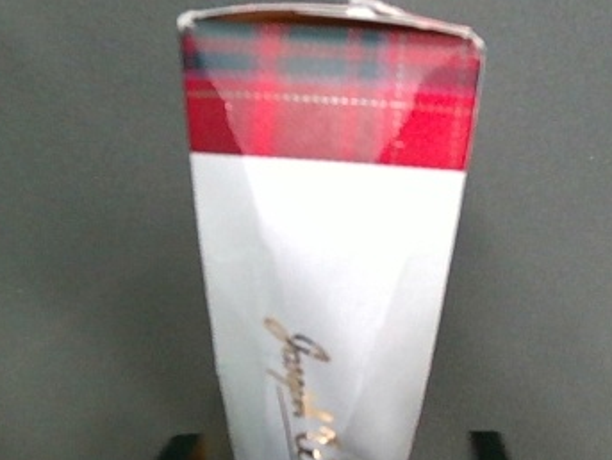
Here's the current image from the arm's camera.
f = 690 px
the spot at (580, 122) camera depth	18.1 cm
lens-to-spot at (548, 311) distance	19.4 cm
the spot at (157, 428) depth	22.2 cm
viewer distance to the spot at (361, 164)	8.6 cm
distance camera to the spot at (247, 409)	9.8 cm
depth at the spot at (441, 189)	8.7 cm
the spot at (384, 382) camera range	9.4 cm
